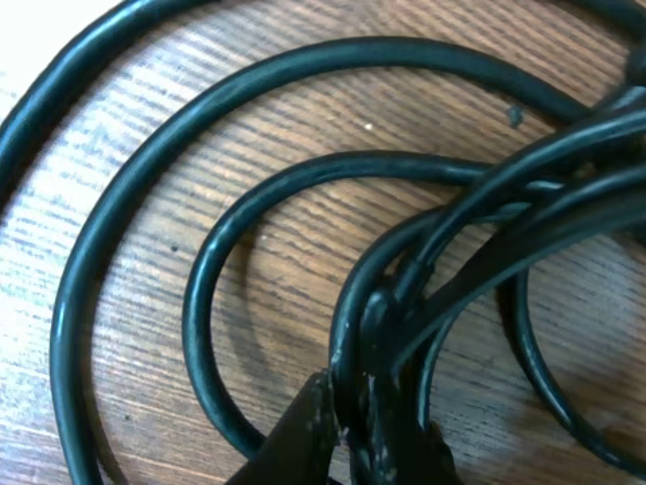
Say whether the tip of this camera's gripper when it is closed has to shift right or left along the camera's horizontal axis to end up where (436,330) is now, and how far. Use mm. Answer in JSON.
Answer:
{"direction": "right", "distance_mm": 20}

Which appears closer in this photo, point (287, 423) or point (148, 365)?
point (287, 423)

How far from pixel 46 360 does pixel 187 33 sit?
79 mm

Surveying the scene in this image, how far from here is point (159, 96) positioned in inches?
3.57

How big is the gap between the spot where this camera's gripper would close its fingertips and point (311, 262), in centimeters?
3.1

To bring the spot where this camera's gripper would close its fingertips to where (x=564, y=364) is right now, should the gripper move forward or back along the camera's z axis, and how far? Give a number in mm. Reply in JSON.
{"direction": "forward", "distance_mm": 18}

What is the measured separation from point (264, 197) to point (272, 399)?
52mm

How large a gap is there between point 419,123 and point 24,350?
102 mm

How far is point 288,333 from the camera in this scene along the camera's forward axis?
0.11 m

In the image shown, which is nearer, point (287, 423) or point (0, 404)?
point (287, 423)

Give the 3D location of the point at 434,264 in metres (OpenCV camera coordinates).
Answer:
(0.025, 0.005, 0.095)

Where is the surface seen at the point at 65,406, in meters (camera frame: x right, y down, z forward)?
(-0.059, 0.037, 0.104)

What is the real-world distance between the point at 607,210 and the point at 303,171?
2.37 inches

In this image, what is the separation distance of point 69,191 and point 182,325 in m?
0.04

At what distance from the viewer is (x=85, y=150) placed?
0.09 metres

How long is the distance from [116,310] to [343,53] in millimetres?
75

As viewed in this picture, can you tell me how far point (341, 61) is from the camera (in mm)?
87

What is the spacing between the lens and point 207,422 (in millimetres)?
111

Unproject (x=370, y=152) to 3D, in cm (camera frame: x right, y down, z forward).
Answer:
(1.0, -1.9, 9.4)

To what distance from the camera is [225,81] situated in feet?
0.29

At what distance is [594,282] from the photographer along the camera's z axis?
0.352ft

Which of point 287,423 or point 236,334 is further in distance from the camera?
point 236,334

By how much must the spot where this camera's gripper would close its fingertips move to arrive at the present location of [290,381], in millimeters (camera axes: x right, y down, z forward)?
(-14, 1, 14)

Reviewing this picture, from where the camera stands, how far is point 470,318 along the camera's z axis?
0.11 m

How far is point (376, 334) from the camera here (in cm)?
9.7
